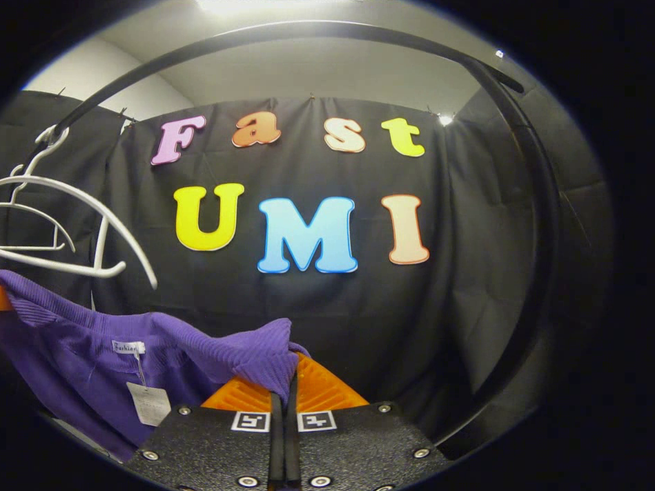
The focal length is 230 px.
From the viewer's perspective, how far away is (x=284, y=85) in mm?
2085

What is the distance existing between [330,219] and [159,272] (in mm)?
763

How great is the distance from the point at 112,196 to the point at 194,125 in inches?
24.21

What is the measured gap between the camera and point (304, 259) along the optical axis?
80.6 centimetres

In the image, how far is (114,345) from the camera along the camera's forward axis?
11.9 cm

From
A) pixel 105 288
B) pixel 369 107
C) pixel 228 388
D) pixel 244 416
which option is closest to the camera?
pixel 244 416

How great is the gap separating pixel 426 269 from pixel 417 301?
0.153m

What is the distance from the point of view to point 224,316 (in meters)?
0.742

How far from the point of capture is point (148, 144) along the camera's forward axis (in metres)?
0.801

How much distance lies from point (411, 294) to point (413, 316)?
0.116 m

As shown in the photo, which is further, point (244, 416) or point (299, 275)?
point (299, 275)

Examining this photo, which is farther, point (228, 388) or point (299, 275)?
point (299, 275)

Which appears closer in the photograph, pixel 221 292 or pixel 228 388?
pixel 228 388

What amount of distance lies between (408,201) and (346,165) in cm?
30.7

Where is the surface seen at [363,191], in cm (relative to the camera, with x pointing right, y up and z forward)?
(15.2, 24.7, 87.1)

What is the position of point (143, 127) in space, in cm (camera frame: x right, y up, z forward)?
(-104.7, 84.7, 80.4)

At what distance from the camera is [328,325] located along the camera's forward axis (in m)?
0.783

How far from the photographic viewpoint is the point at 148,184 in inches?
30.71

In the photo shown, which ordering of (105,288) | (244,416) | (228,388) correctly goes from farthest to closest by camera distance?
1. (105,288)
2. (228,388)
3. (244,416)

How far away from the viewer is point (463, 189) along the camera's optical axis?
2.620 feet

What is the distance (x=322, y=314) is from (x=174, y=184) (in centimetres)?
92.1

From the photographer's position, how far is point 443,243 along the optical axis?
0.841 meters

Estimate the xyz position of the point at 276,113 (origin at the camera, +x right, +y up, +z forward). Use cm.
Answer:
(-21.9, 76.7, 91.9)
